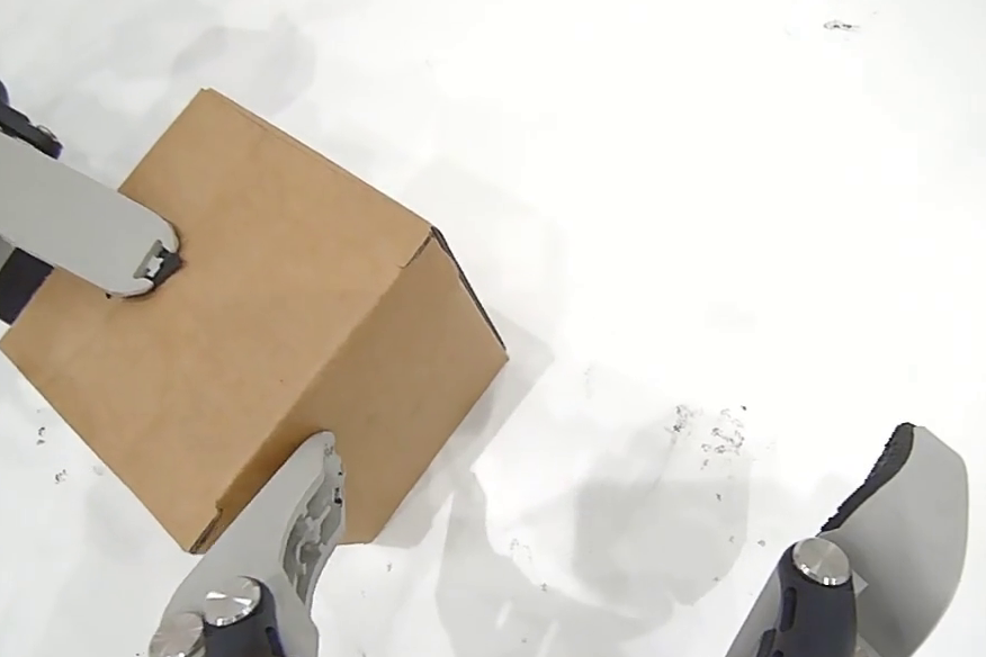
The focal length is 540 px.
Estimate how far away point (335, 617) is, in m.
0.18
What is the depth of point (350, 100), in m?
0.22
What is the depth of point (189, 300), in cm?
12.6
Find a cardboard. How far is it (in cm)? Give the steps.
Location: (315, 305)
Edge pixels: (140, 498), (381, 194)
Apparent span = √((381 - 140)² + (498 - 194)²) = 388 px
Real span ≈ 8.7 cm
Distance = focal length · real span / apparent span = 540 · 8.7 / 388 = 12.1 cm
